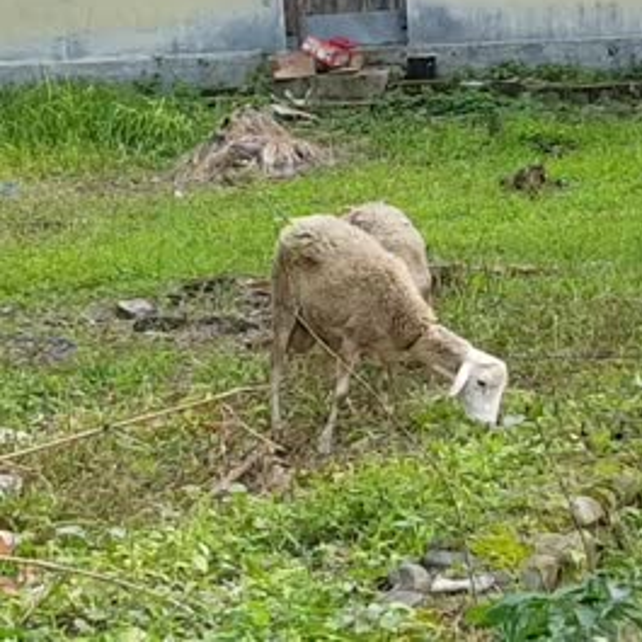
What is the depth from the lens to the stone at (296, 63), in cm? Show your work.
Edge pixels: (271, 67), (315, 63)
Actual size parallel to the image plane ≈ 39.8 cm
Size in the image = √((315 - 271)² + (67 - 63)²) = 44 px
Focal length ≈ 2170 px
Distance from the camera = focal length · actual size / size in the image = 2170 · 39.8 / 44 = 1962.9 cm
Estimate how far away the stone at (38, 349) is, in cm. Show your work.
Edge pixels: (0, 348), (76, 349)
Actual size parallel to the image plane ≈ 35.7 cm
Size in the image = √((76 - 0)² + (349 - 348)²) = 76 px
Distance from the camera = focal length · actual size / size in the image = 2170 · 35.7 / 76 = 1019.3 cm
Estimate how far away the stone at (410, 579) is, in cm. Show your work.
Edge pixels: (389, 577), (431, 577)
Actual size parallel to the image plane ≈ 12.0 cm
Size in the image = 431 - 389 = 42 px
Distance from the camera = focal length · actual size / size in the image = 2170 · 12.0 / 42 = 620.0 cm
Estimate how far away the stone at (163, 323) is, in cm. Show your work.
Edge pixels: (133, 323), (186, 323)
Actual size parallel to the image plane ≈ 25.6 cm
Size in the image = 186 - 133 = 53 px
Distance from the camera = focal length · actual size / size in the image = 2170 · 25.6 / 53 = 1048.2 cm
